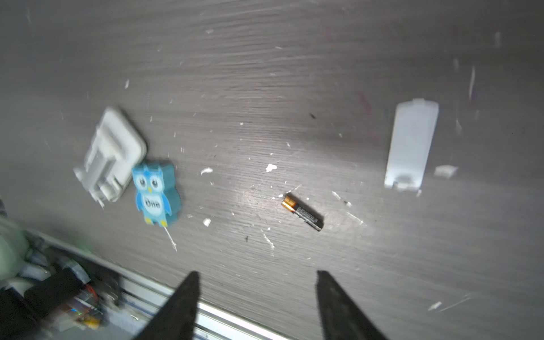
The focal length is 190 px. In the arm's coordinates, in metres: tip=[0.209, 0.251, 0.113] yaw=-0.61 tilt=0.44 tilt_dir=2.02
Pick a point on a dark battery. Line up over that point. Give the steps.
Dark battery: pixel (312, 218)
Where the gripper would land: (296, 203)
Gap right in the image ~ 0.016 m
Gap up in the image ~ -0.011 m
Image right, in the arm's axes = (cos(yaw), sin(yaw)) = (cos(-0.61), sin(-0.61)) = (0.820, -0.573)
Image up, in the arm's axes = (-sin(yaw), cos(yaw)) = (0.573, 0.820)
Move = gap right * image right + gap up * image up = 0.016 * (0.820, -0.573) + (-0.011) * (0.573, 0.820) = (0.007, -0.018) m
Goal = tip + move = (0.209, 0.251) + (0.007, -0.018) = (0.216, 0.233) m
Distance to move = sqrt(0.007**2 + (-0.018)**2) = 0.019 m
Lined up before the move (within 0.02 m)? 0.019 < 0.02, so yes
